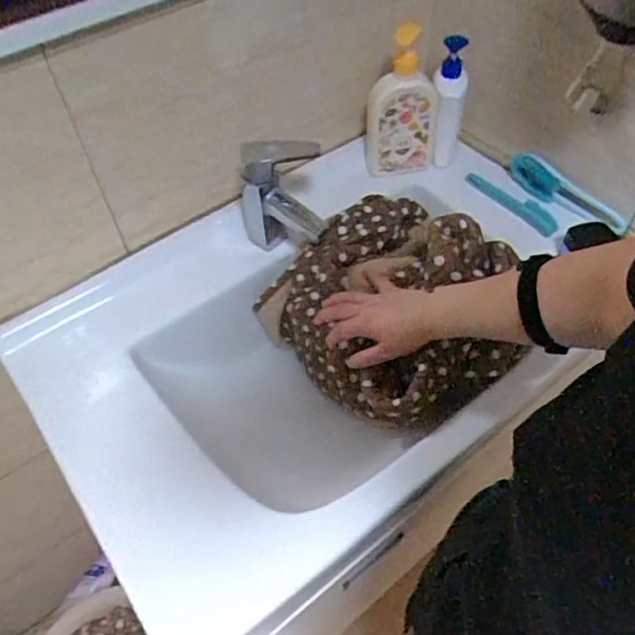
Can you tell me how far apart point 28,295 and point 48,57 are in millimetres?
318

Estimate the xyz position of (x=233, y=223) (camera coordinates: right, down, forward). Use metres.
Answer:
(-0.131, -0.145, 0.891)

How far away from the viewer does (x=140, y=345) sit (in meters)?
0.80

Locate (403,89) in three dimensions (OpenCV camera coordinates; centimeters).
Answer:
(12.7, -33.6, 84.4)

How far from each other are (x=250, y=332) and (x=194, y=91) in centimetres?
35.8

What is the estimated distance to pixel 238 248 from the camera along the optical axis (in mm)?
868

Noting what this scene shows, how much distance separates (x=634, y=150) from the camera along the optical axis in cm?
76.1

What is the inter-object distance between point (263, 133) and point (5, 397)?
56.7 cm

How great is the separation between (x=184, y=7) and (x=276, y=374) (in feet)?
1.81

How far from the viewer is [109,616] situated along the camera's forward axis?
1.00 m

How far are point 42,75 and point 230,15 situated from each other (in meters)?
0.25

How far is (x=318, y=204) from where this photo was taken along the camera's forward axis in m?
0.99

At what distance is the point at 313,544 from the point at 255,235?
17.90 inches

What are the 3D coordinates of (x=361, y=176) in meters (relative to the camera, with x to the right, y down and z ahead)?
(0.079, -0.250, 1.015)

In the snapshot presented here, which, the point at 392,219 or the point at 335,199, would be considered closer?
the point at 392,219

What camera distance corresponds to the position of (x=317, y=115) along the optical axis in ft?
3.16

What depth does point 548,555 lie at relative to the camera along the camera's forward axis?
39.5cm

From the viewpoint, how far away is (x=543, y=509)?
0.40 meters

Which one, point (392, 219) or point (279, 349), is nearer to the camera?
point (392, 219)

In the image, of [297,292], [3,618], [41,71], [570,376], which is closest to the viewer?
[41,71]

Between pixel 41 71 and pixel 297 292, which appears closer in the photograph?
pixel 41 71

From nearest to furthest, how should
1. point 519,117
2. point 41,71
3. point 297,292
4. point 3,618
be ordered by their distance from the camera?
point 41,71 < point 297,292 < point 519,117 < point 3,618

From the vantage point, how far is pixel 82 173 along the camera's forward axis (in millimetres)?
736
